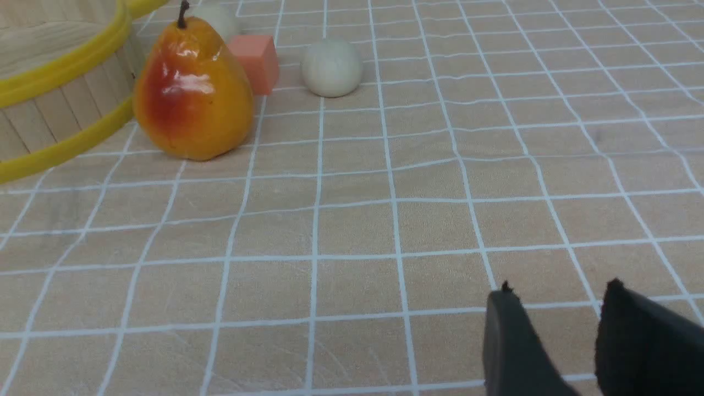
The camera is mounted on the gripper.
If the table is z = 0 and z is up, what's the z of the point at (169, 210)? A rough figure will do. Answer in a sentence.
It's 0 millimeters up.

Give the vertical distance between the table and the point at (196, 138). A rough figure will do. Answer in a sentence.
It's 27 millimeters up.

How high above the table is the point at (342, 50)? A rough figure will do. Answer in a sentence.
It's 31 millimeters up.

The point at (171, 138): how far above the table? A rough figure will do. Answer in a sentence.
Its height is 28 millimeters.

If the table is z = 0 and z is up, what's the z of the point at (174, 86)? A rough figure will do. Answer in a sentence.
Its height is 62 millimeters.

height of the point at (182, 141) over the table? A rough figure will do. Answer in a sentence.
Its height is 25 millimeters.

